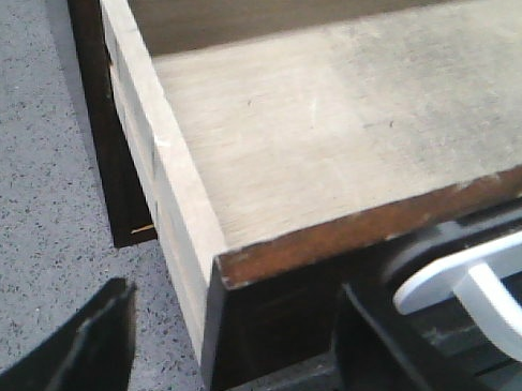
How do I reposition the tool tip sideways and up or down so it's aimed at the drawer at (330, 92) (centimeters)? 4.9 cm right; 1.3 cm up
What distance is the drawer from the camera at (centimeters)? about 27.0 cm
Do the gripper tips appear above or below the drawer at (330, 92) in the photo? below
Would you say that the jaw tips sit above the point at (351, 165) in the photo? no
